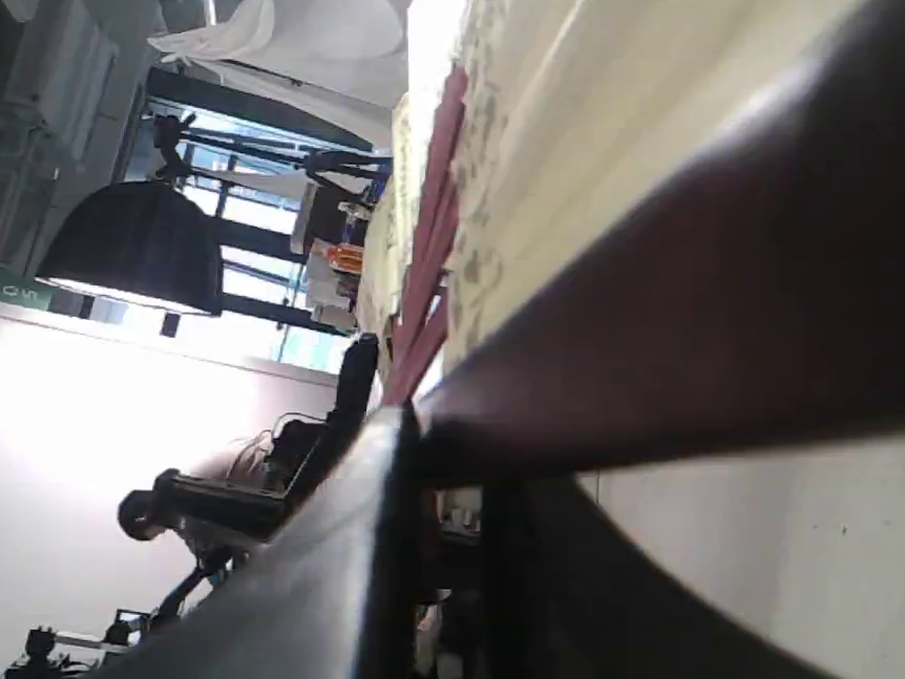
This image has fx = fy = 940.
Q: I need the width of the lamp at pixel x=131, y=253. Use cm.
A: 60.0 centimetres
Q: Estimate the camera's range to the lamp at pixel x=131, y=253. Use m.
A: 3.610 metres
